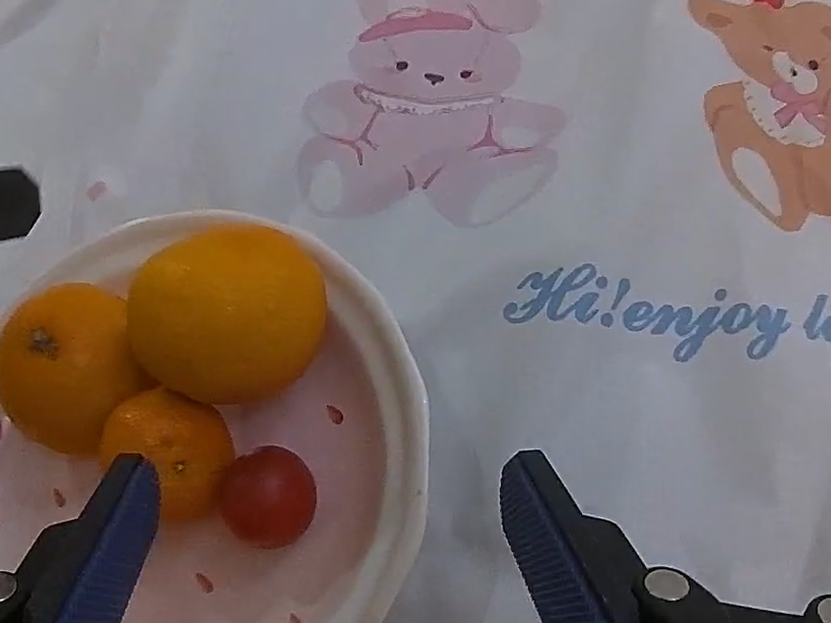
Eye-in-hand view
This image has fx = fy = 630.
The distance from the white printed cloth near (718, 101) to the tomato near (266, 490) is 22.1 centimetres.
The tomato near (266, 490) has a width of 3.0 centimetres.
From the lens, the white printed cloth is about 20.4 centimetres away.
